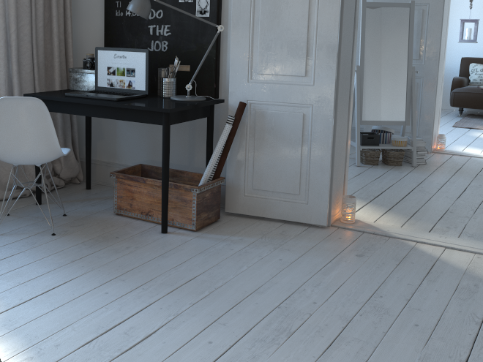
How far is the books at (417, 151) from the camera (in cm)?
606.0
